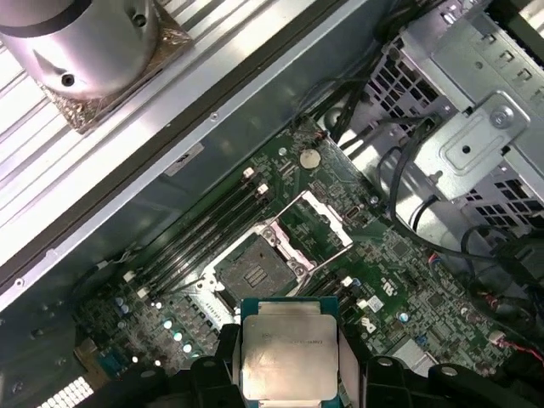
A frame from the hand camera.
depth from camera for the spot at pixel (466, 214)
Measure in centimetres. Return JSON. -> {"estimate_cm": 34.1}
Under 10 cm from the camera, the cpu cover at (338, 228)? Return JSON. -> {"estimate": false}
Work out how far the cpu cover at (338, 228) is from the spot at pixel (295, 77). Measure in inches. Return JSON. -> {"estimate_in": 5.9}
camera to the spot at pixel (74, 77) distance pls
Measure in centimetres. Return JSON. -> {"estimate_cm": 32.7}
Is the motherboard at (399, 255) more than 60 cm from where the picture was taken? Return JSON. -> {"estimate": false}
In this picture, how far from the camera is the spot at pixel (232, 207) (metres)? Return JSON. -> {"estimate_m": 0.327}
